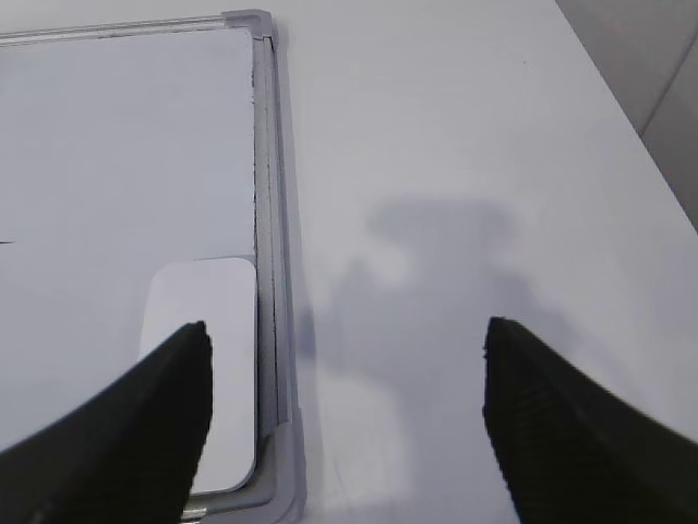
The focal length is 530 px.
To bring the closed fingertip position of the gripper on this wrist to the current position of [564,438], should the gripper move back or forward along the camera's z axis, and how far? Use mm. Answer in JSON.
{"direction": "back", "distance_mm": 39}

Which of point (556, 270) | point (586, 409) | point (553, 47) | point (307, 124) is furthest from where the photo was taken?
point (553, 47)

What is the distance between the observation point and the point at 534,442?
94mm

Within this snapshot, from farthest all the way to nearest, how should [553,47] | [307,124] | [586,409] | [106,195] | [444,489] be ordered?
[553,47]
[307,124]
[106,195]
[444,489]
[586,409]

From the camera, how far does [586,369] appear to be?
31.3 cm

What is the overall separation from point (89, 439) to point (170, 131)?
1.286 ft

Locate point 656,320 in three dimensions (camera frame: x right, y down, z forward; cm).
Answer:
(18.7, 4.8, 33.1)

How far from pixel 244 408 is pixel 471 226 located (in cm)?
20.1

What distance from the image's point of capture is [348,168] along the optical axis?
0.411 m

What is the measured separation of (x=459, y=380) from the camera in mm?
309

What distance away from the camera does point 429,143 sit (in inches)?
16.80

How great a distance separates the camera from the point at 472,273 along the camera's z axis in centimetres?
35.3

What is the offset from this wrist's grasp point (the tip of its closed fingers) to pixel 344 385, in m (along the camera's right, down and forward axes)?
(-0.003, 0.057, 0.187)

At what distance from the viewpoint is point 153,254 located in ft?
1.175

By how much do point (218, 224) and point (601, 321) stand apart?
0.257 m

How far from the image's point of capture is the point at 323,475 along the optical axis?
28.0 centimetres

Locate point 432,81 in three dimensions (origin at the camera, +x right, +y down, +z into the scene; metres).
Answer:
(0.071, -0.141, 0.473)

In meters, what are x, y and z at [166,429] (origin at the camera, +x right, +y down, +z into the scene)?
(-0.032, 0.033, 0.094)

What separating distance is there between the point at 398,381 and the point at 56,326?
0.208 m

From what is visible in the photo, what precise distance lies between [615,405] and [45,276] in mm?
357

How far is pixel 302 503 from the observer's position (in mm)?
269

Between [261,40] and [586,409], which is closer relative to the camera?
[586,409]

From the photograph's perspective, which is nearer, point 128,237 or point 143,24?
point 128,237

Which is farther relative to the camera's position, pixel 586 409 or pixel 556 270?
pixel 556 270

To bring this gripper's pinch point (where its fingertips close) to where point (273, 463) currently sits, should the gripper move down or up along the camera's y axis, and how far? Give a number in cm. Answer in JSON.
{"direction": "down", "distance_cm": 8.5}

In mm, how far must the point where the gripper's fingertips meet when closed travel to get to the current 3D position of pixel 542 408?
45

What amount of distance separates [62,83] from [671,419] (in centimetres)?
52.0
